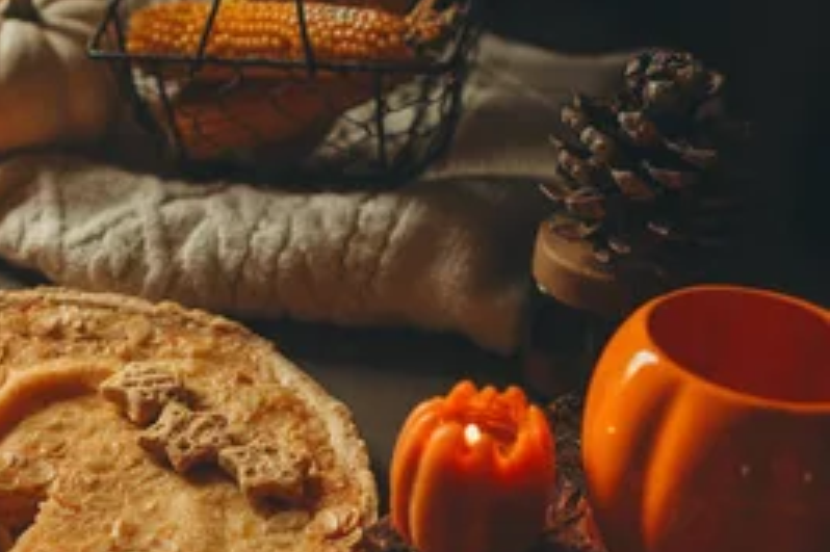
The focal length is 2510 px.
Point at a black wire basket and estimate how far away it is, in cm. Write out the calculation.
Pixel: (273, 88)
Opposite edges: (110, 1), (447, 145)
Apparent size = sqrt((447 - 110)**2 + (145 - 1)**2) = 366 px
True size ~ 18.0 cm
Depth = focal length * true size / apparent size = 2510 * 18.0 / 366 = 123.4 cm
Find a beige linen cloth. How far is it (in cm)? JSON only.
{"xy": [232, 222], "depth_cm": 116.3}
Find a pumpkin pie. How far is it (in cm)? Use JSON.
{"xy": [70, 491], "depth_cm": 97.7}
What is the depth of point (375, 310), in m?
1.148
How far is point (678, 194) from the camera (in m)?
1.017
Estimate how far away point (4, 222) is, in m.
1.200
